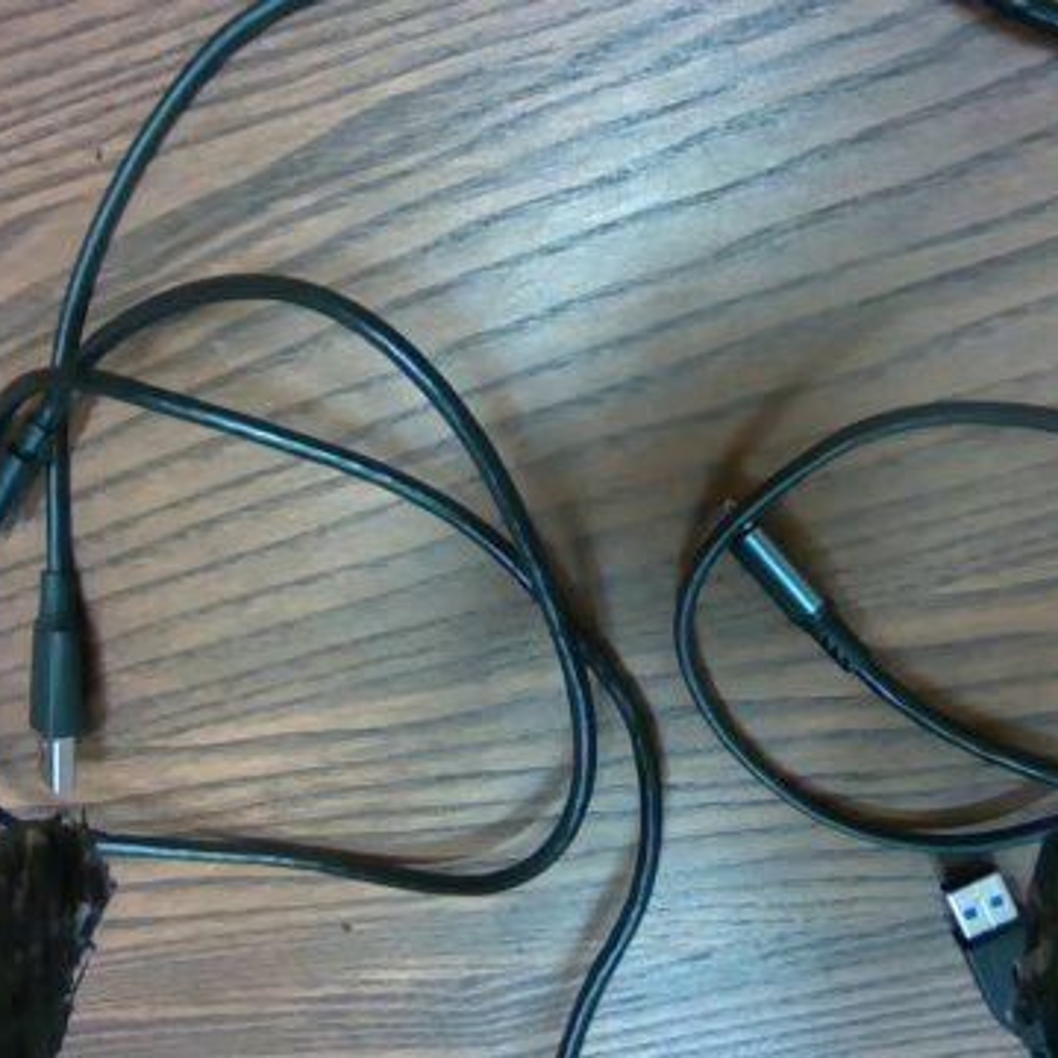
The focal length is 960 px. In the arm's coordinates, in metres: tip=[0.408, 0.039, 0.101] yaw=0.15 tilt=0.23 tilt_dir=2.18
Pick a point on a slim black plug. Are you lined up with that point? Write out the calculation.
Slim black plug: pixel (57, 692)
Spot straight below the gripper: (623, 578)
Error right in the image ≈ -0.125 m
Error up in the image ≈ -0.028 m
Image right, in the arm's axes = (cos(yaw), sin(yaw)) = (cos(0.15), sin(0.15)) = (0.989, 0.149)
Image up, in the arm's axes = (-sin(yaw), cos(yaw)) = (-0.149, 0.989)
Move = error right × image right + error up × image up = -0.125 × (0.989, 0.149) + (-0.028) × (-0.149, 0.989) = (-0.119, -0.046) m
New position = tip + move = (0.408, 0.039) + (-0.119, -0.046) = (0.289, -0.007) m
Distance to move = √((-0.119)² + (-0.046)²) = 0.128 m
Lined up (within 0.02 m)? 0.128 ≥ 0.02, so no
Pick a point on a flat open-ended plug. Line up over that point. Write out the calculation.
Flat open-ended plug: pixel (985, 900)
Spot straight below the gripper: (623, 578)
Error right in the image ≈ 0.076 m
Error up in the image ≈ -0.064 m
Image right, in the arm's axes = (cos(yaw), sin(yaw)) = (cos(0.15), sin(0.15)) = (0.989, 0.149)
Image up, in the arm's axes = (-sin(yaw), cos(yaw)) = (-0.149, 0.989)
Move = error right × image right + error up × image up = 0.076 × (0.989, 0.149) + (-0.064) × (-0.149, 0.989) = (0.085, -0.052) m
New position = tip + move = (0.408, 0.039) + (0.085, -0.052) = (0.493, -0.013) m
Distance to move = √(0.085² + (-0.052)²) = 0.100 m
Already lined up (within 0.02 m)? 0.100 ≥ 0.02, so no
